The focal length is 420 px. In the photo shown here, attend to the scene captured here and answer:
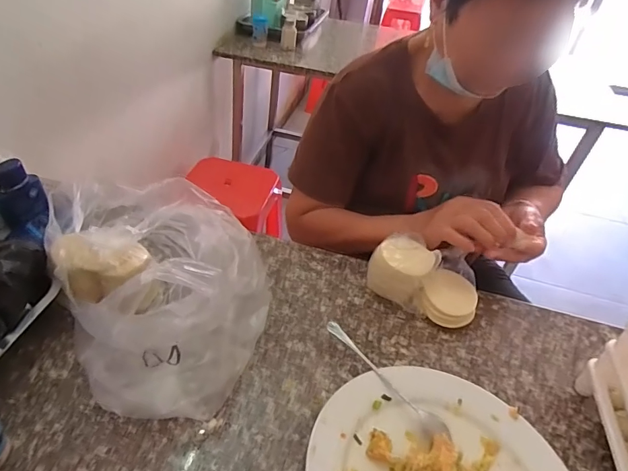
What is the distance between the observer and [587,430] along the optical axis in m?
0.50

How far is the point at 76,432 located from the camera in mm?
404

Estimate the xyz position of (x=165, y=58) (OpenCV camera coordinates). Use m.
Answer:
(-0.438, -0.517, 1.183)

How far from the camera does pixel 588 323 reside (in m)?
0.63

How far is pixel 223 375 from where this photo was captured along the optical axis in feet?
1.51

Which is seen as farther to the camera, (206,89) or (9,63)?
(206,89)

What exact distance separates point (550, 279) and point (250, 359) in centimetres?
170.8

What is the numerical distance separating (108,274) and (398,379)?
0.35 meters

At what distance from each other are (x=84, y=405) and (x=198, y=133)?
3.800ft

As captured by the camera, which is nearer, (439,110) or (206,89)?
(439,110)

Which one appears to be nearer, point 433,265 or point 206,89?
point 433,265

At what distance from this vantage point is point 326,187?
0.73 meters

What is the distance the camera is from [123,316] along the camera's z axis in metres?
0.36

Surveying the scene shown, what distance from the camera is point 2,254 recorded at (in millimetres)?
425

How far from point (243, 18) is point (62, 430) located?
1.41m

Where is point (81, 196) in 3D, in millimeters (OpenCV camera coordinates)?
(-281, -48, 474)

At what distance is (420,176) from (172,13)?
35.02 inches

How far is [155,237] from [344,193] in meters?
0.32

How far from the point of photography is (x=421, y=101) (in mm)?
675

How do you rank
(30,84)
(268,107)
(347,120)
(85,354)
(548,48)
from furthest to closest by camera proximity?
(268,107)
(30,84)
(347,120)
(548,48)
(85,354)

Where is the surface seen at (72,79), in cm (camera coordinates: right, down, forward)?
(-54.0, -35.0, 87.5)

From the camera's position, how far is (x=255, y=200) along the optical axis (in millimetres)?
1281

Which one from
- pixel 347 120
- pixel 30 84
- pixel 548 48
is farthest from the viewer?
pixel 30 84
